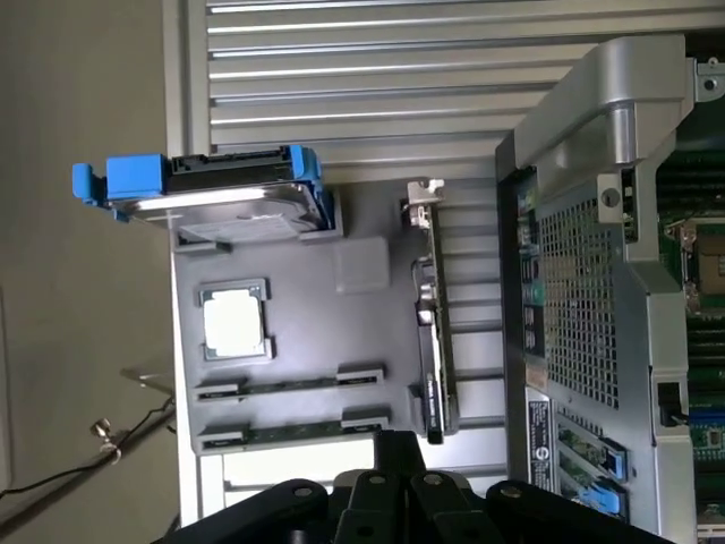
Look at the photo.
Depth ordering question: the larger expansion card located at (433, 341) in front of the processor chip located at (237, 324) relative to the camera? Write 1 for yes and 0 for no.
1
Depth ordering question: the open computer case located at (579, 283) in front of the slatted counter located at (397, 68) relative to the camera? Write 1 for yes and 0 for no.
1
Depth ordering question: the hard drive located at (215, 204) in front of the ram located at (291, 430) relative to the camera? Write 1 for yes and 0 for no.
1
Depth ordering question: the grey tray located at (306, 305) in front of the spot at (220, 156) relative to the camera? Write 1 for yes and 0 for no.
0
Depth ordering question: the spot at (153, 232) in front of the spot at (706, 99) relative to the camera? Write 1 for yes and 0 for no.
0
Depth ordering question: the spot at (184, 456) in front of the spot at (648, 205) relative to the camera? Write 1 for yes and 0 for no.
0
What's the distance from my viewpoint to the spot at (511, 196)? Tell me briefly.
About 354 millimeters.
